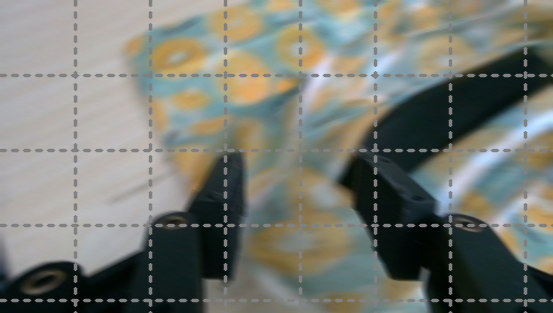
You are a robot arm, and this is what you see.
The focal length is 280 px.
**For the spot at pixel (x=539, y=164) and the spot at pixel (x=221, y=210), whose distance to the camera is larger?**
The spot at pixel (x=539, y=164)

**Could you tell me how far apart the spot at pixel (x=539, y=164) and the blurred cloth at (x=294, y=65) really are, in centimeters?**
About 21.8 cm

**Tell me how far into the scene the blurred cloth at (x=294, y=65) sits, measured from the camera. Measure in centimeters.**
About 25.5 cm

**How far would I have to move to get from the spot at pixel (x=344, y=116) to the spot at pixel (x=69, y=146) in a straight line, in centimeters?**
About 21.3 cm

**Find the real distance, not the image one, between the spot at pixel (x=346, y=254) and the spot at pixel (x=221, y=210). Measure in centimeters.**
About 13.6 cm

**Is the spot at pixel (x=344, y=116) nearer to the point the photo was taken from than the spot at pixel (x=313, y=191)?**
No

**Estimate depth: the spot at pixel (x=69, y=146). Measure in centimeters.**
About 20.9 cm

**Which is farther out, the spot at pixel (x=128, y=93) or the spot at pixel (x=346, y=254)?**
The spot at pixel (x=128, y=93)

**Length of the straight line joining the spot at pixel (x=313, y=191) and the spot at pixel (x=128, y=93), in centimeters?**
About 17.3 cm

